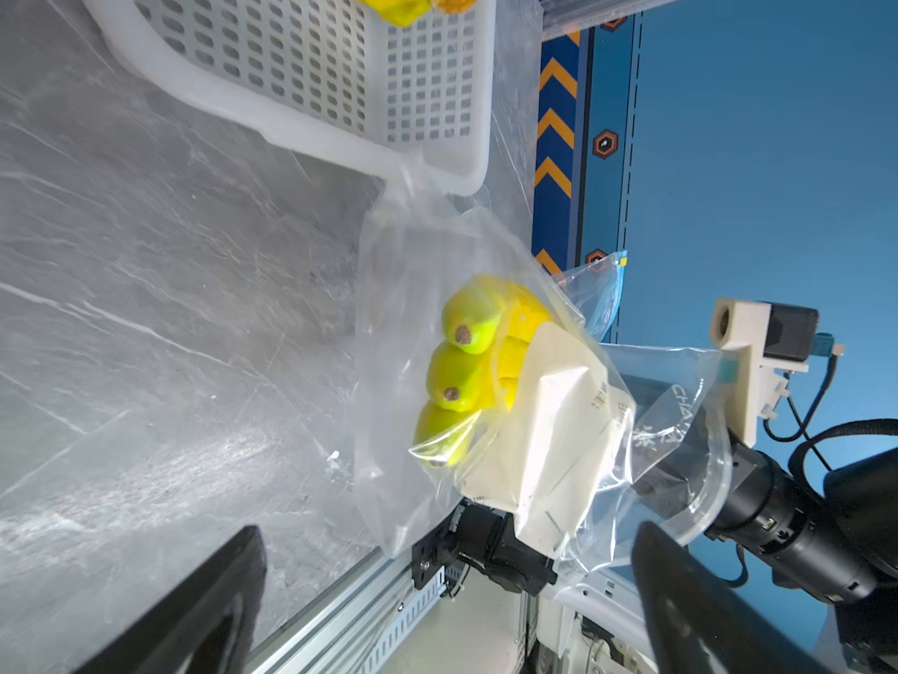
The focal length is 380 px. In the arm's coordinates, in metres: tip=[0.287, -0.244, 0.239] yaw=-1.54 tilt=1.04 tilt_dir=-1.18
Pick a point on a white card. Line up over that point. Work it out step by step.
White card: at (555, 442)
Where the gripper would land: (118, 391)
Gap right in the picture ≈ 0.087 m
Gap up in the picture ≈ -0.009 m
Picture right, in the arm's axes = (cos(yaw), sin(yaw)) = (cos(-1.54), sin(-1.54)) = (0.031, -1.000)
Picture up, in the arm's axes = (-sin(yaw), cos(yaw)) = (1.000, 0.031)
Move = gap right × picture right + gap up × picture up = 0.087 × (0.031, -1.000) + (-0.009) × (1.000, 0.031) = (-0.006, -0.087) m
Target = tip + move = (0.287, -0.244) + (-0.006, -0.087) = (0.281, -0.331) m
Length of the move = √((-0.006)² + (-0.087)²) = 0.087 m
Already lined up (within 0.02 m)? 0.087 ≥ 0.02, so no
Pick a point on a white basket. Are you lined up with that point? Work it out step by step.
White basket: at (332, 134)
Where the gripper would land: (118, 391)
Gap right in the picture ≈ 0.067 m
Gap up in the picture ≈ 0.126 m
Picture right, in the arm's axes = (cos(yaw), sin(yaw)) = (cos(-1.54), sin(-1.54)) = (0.031, -1.000)
Picture up, in the arm's axes = (-sin(yaw), cos(yaw)) = (1.000, 0.031)
Move = gap right × picture right + gap up × picture up = 0.067 × (0.031, -1.000) + 0.126 × (1.000, 0.031) = (0.128, -0.063) m
Target = tip + move = (0.287, -0.244) + (0.128, -0.063) = (0.415, -0.307) m
Length of the move = √(0.128² + (-0.063)²) = 0.143 m
Lined up (within 0.02 m)? 0.143 ≥ 0.02, so no
